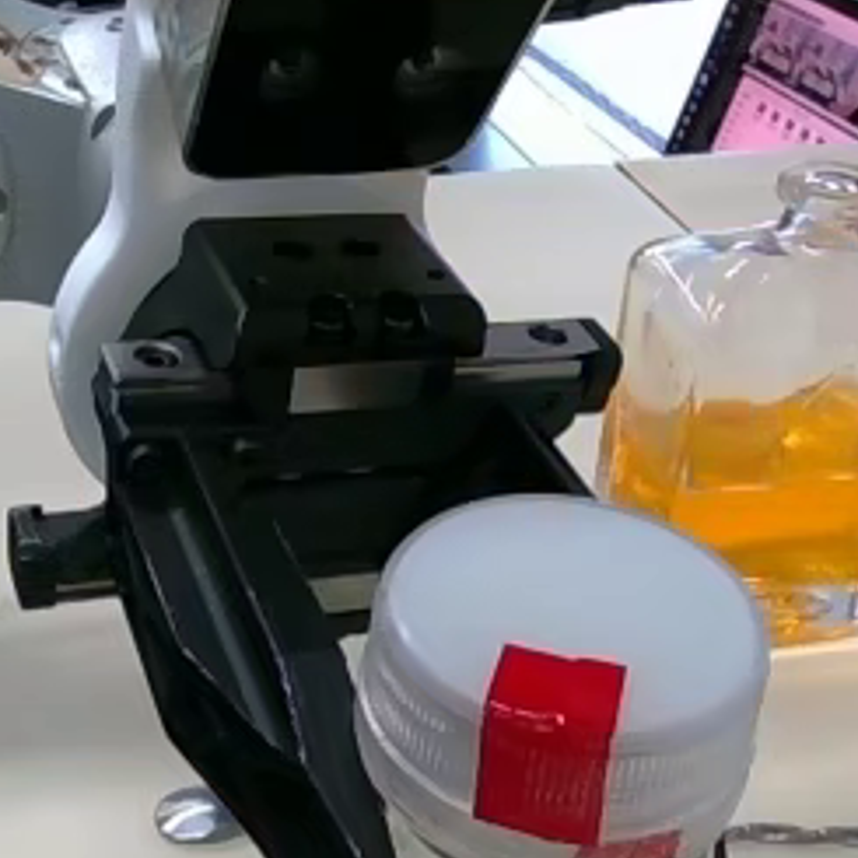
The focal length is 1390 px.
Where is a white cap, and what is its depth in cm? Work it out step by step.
Position in the image: (562, 649)
Endpoints: (366, 656), (755, 730)
Size in pixels = √((755 - 366)² + (730 - 656)²) = 396 px
Actual size ≈ 3.2 cm
Distance from the camera = focal length × actual size / size in pixels = 1390 × 3.2 / 396 = 11.2 cm
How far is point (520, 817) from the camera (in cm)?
11.0
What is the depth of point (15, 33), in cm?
26.2
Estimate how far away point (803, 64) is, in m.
1.073
